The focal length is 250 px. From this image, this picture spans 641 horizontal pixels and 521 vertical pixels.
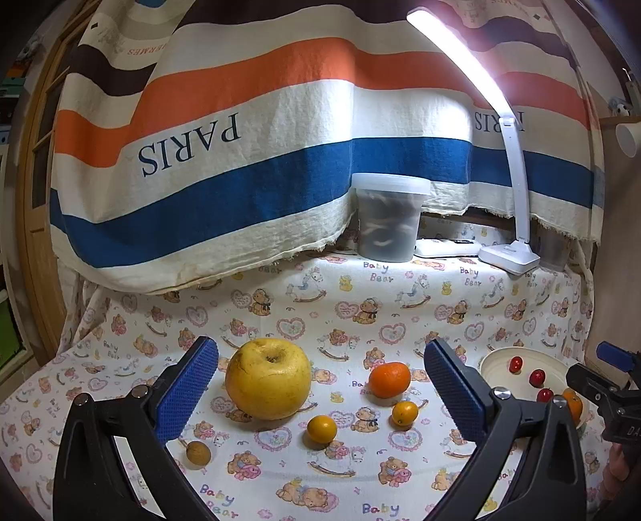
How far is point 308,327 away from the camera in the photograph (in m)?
0.307

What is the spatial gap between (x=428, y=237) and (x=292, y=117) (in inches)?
11.43

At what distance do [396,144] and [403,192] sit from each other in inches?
4.54

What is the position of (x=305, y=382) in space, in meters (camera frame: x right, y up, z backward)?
(-0.013, -0.111, -0.220)

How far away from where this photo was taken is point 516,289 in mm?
285

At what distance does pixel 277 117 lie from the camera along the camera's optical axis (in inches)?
8.72

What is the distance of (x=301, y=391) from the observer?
213mm

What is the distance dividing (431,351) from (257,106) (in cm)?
26.9

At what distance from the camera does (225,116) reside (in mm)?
220

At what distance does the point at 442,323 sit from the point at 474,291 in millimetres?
63

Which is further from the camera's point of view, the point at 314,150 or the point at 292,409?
the point at 314,150

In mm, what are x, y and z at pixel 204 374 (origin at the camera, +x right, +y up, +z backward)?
(-51, -47, -93)

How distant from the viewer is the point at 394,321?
302mm

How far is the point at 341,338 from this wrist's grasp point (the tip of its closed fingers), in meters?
0.190

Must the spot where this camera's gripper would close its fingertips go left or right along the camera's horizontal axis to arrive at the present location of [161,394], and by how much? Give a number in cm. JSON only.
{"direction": "left", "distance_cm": 5.3}

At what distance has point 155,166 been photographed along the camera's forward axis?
0.694 ft

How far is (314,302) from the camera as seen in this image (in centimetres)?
29.4

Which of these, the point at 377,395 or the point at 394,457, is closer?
the point at 394,457

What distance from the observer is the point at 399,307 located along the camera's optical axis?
29.4 cm

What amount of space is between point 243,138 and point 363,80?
0.194 metres

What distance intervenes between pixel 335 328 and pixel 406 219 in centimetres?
16.2

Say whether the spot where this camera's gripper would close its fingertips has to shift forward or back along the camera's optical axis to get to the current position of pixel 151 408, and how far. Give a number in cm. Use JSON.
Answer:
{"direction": "back", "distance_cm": 7.5}

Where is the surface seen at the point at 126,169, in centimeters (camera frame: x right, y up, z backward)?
(-21.2, 10.8, -19.2)

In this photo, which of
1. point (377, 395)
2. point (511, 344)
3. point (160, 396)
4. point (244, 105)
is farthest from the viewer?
point (511, 344)

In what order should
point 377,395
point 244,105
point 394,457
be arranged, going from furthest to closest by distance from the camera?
1. point 377,395
2. point 244,105
3. point 394,457

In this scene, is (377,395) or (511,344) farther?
(511,344)

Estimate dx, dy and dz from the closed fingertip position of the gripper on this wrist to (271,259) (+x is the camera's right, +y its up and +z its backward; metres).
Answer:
(-0.050, 0.043, -0.129)
